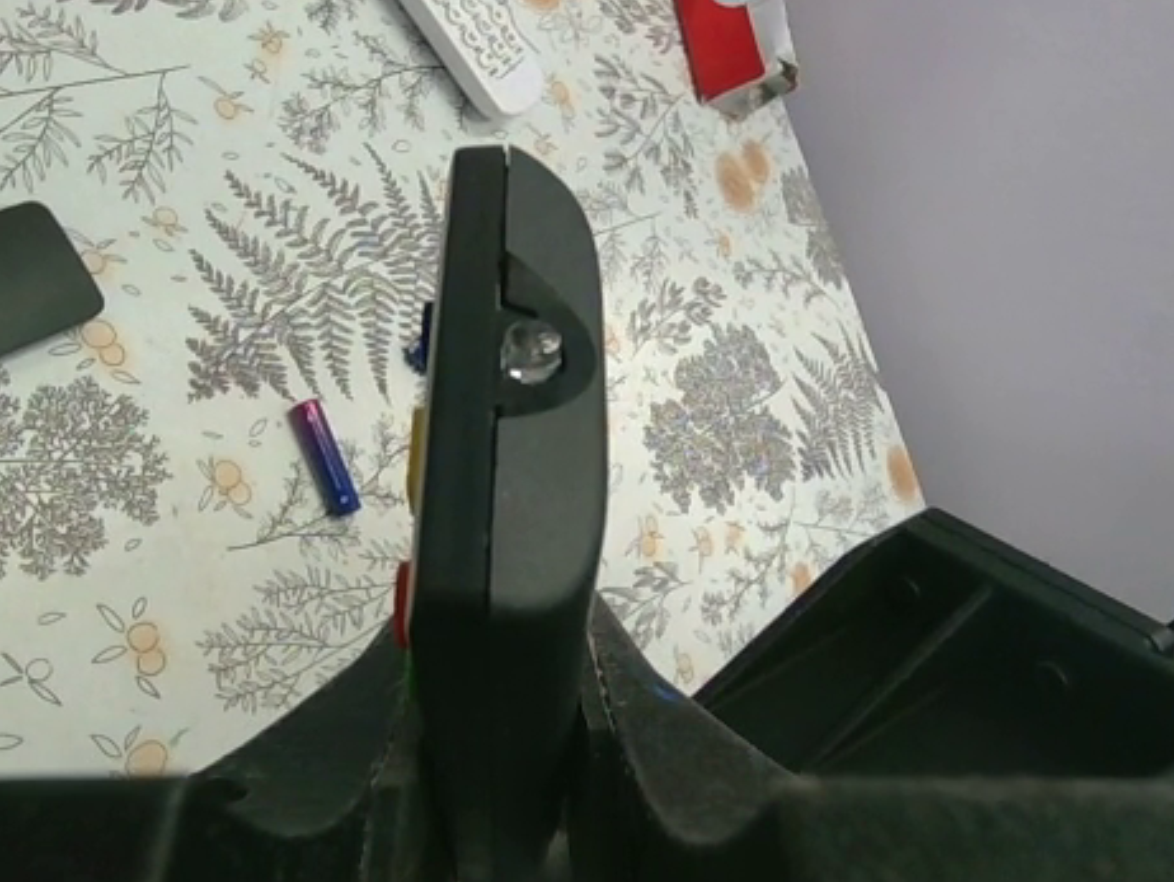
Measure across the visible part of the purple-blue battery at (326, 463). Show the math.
Real size ~ 4.3 cm
Edge pixels: (301, 402), (347, 515)
Size in pixels = sqrt((347 - 301)**2 + (515 - 402)**2) = 122 px
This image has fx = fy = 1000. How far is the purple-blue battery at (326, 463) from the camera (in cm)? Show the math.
Distance = focal length * real size / size in pixels = 1000 * 4.3 / 122 = 35.2 cm
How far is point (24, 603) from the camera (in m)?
0.278
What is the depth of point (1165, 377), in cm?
64.2
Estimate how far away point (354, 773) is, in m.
0.078
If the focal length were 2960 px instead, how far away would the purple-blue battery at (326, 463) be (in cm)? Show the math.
Distance = focal length * real size / size in pixels = 2960 * 4.3 / 122 = 104.3 cm
